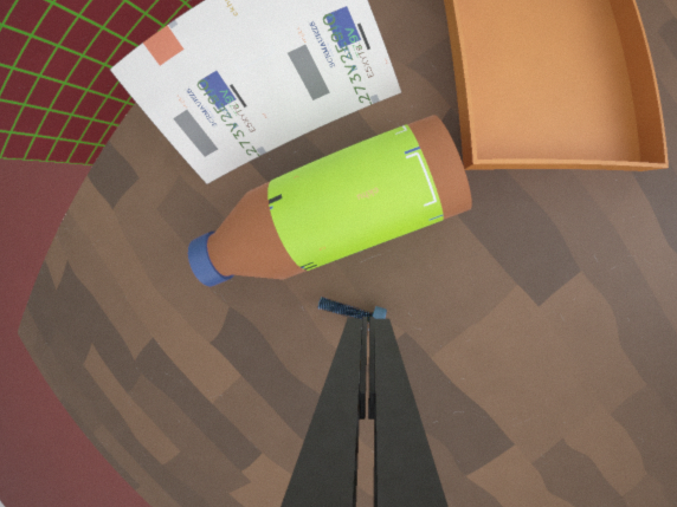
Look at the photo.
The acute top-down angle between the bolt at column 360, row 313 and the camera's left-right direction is 15 degrees.
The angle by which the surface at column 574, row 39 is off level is 0 degrees.
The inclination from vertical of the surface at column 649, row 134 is 0 degrees.
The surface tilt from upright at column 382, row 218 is 57 degrees.
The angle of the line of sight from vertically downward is 13 degrees.
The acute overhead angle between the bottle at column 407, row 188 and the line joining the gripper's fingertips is 22 degrees.
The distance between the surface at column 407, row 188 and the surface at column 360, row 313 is 9 centimetres.
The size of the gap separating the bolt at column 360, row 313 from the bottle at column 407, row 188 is 2 centimetres.
